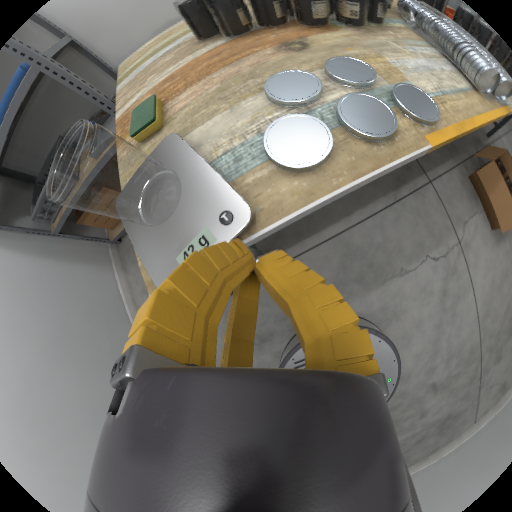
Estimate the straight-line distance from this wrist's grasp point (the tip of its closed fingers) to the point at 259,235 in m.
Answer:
0.104

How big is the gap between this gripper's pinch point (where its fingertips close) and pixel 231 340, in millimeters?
53

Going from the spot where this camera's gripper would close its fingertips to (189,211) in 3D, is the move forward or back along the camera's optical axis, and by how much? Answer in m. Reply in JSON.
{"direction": "forward", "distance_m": 0.105}

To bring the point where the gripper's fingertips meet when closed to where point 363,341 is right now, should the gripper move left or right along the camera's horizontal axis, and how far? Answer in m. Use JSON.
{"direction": "right", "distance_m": 0.041}

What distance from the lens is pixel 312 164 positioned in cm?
20.9

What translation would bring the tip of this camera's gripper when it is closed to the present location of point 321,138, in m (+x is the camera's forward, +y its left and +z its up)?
(0.072, -0.084, 0.153)

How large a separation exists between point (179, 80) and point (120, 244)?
1374 mm

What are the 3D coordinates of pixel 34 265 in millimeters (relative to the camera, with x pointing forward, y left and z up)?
(583, 1201, -52)

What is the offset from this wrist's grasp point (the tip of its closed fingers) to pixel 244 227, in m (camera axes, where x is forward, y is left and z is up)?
(0.086, 0.011, 0.040)

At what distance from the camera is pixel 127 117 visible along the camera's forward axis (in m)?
0.331

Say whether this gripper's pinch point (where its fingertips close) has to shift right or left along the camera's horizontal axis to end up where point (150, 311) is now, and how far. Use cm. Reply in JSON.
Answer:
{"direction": "left", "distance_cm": 2.6}

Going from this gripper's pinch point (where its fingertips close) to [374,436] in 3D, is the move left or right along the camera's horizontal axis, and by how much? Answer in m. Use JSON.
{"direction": "right", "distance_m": 0.023}

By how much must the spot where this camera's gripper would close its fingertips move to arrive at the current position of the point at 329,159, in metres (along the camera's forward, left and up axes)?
(0.080, -0.094, 0.128)

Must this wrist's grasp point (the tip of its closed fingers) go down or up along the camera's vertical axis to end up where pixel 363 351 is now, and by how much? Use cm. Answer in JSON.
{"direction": "down", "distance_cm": 2.5}

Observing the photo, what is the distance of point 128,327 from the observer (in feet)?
3.540

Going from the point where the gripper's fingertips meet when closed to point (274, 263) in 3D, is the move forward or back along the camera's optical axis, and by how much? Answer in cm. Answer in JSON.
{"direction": "back", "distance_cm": 1.8}

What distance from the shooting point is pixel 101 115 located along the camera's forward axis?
60.5 centimetres

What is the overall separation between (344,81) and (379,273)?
889mm

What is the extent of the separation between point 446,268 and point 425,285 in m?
0.185

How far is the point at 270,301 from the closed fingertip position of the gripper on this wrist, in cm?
88.8
